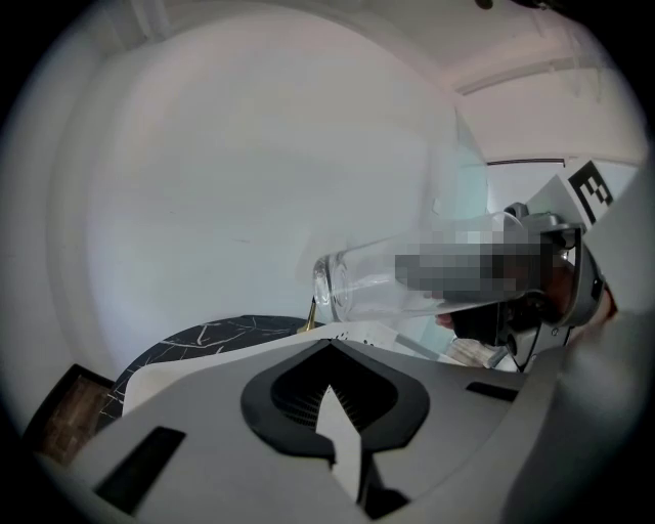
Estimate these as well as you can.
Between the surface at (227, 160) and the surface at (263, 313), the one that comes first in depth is the surface at (227, 160).
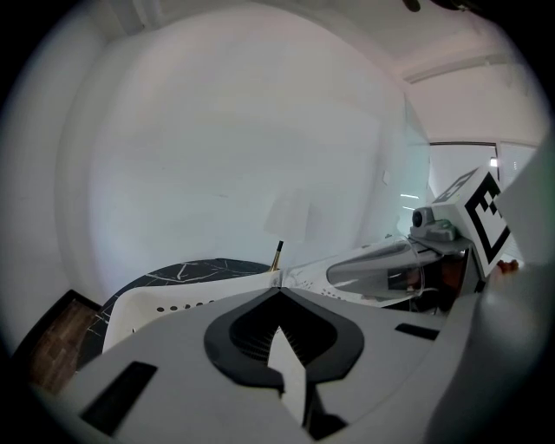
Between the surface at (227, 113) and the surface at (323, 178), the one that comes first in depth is the surface at (227, 113).
